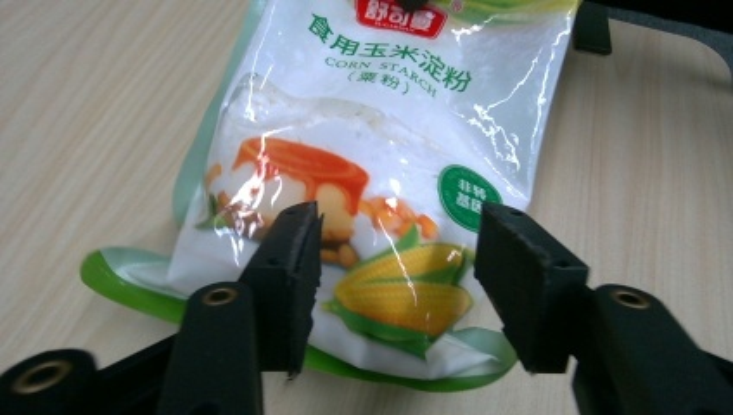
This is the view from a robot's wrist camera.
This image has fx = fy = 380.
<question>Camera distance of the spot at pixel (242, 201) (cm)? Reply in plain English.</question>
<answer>Around 10.0cm.</answer>
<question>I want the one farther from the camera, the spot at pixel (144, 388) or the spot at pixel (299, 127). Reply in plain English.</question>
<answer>The spot at pixel (299, 127) is deeper.</answer>
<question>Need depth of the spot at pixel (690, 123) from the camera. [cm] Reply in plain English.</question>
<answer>20.2cm, roughly.</answer>
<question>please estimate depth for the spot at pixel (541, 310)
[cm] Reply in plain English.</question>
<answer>Roughly 7.1cm.</answer>
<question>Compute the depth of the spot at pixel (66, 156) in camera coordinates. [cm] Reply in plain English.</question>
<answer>That's 17.6cm.</answer>
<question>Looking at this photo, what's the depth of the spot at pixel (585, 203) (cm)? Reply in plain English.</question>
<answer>It's 17.7cm away.</answer>
